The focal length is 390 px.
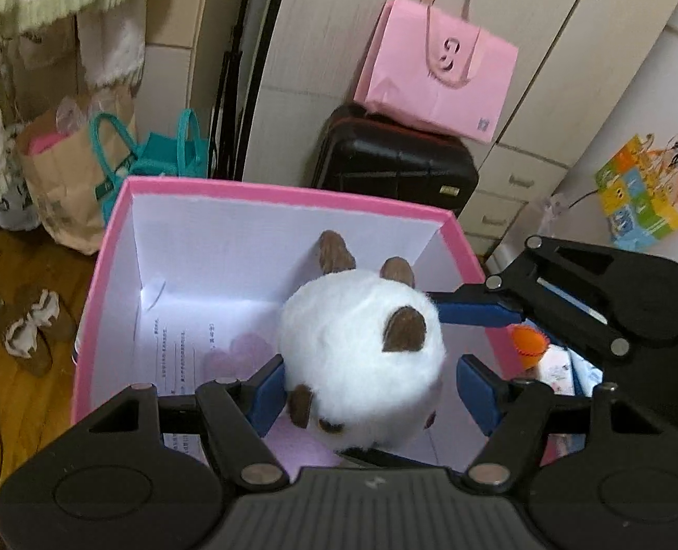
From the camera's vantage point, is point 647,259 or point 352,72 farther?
point 352,72

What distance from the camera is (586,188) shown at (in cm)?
105.8

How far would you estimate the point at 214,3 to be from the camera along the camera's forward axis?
0.768 meters

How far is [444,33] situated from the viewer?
0.685 metres

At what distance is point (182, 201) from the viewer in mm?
203

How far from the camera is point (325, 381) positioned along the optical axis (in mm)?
125

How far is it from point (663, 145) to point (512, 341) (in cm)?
99.2

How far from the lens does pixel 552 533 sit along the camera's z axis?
0.135ft

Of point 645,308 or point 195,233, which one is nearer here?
point 645,308

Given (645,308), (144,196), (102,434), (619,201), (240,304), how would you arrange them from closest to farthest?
1. (102,434)
2. (645,308)
3. (144,196)
4. (240,304)
5. (619,201)

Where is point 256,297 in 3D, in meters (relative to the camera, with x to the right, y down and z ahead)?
(-0.061, 0.016, 0.281)

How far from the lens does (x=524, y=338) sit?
0.970 ft

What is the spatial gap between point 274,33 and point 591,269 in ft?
2.722

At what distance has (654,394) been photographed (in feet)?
0.303

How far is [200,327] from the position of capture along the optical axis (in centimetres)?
25.8

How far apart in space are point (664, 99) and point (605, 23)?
0.284m

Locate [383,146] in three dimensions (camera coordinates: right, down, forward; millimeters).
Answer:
(90, -268, 776)

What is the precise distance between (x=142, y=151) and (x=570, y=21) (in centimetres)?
112.2

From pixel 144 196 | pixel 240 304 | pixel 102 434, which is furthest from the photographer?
pixel 240 304

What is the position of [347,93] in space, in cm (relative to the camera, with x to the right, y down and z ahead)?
(1.4, -43.7, 86.8)

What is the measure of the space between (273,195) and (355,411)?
0.134m

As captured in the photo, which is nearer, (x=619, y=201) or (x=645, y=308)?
(x=645, y=308)

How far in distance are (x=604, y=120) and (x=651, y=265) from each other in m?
1.202
